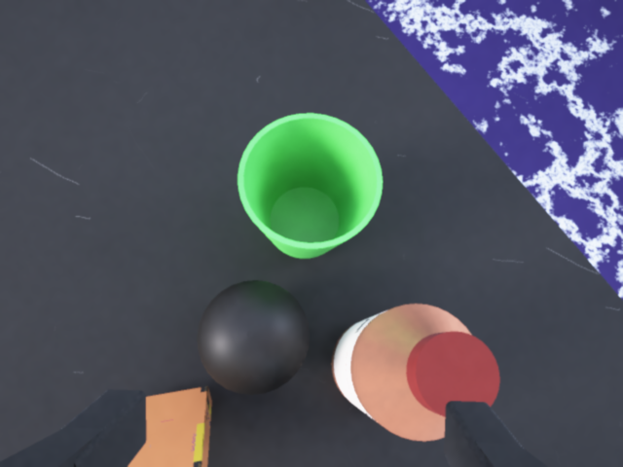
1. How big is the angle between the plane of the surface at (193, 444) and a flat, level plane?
Approx. 50°
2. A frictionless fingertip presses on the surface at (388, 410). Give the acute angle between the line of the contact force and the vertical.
Approx. 61°
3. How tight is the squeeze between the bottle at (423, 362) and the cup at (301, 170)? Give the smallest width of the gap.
Approx. 42 millimeters
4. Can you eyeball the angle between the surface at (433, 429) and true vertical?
Approx. 29°
